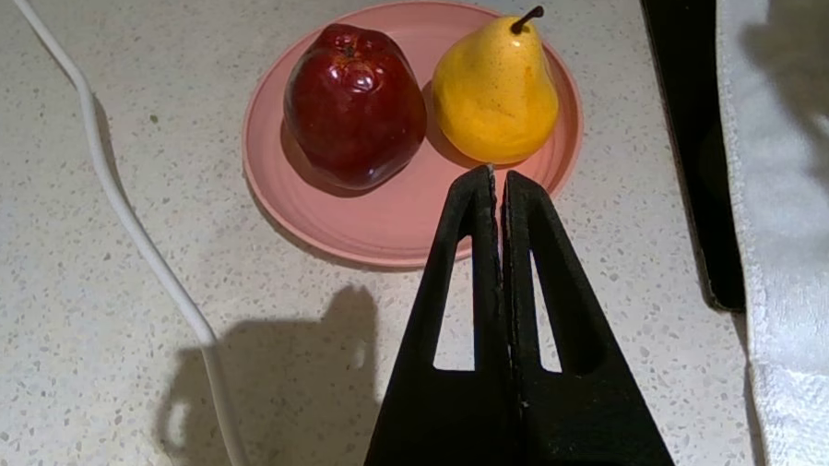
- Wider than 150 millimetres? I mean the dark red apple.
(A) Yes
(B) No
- (B) No
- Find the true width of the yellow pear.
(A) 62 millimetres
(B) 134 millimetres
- (A) 62 millimetres
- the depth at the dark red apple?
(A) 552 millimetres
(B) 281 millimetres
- (B) 281 millimetres
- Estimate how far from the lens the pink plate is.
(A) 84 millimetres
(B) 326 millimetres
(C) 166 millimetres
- (B) 326 millimetres
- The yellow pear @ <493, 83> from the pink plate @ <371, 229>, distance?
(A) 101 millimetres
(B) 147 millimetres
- (A) 101 millimetres
